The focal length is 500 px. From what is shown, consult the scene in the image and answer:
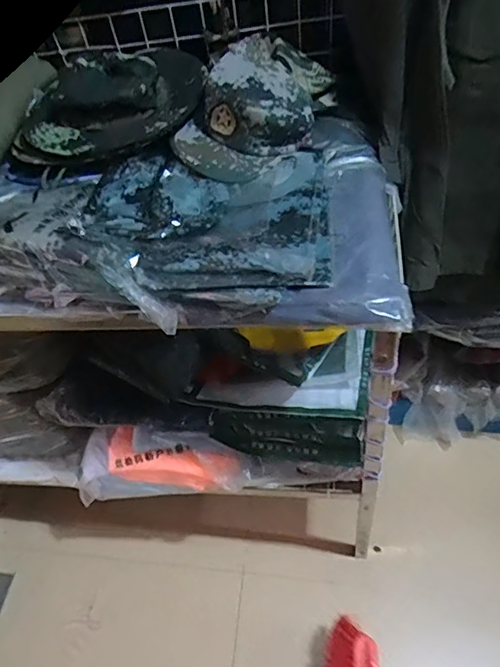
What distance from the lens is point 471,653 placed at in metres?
1.084

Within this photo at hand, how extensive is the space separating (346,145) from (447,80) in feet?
0.592

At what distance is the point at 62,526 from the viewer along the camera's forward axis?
50.13 inches

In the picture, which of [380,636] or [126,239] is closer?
[126,239]

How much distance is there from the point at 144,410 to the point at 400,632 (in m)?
0.750

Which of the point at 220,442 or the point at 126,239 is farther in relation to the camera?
the point at 220,442

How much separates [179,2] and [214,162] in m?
0.380

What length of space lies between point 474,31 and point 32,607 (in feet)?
4.686

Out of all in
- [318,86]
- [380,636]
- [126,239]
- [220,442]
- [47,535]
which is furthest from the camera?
[47,535]

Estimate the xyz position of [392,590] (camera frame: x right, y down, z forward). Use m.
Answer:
(0.330, 0.595, 1.152)

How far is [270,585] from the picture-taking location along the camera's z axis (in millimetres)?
1158

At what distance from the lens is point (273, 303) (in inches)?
23.29

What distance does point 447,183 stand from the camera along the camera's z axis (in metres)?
0.880

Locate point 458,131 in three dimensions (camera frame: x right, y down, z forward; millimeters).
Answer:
(348, -336, 831)

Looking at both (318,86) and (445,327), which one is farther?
(445,327)

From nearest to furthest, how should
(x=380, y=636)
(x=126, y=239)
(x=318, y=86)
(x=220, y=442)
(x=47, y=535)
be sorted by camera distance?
(x=126, y=239), (x=318, y=86), (x=220, y=442), (x=380, y=636), (x=47, y=535)

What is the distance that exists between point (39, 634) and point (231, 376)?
0.730 metres

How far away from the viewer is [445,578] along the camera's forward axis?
1188 millimetres

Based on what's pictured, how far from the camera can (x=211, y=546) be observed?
1202 millimetres

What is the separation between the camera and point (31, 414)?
99.7 cm

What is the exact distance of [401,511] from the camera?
126.3cm

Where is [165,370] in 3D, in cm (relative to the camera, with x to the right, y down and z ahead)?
(-15.9, 7.0, 93.4)

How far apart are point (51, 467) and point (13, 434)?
4.27 inches
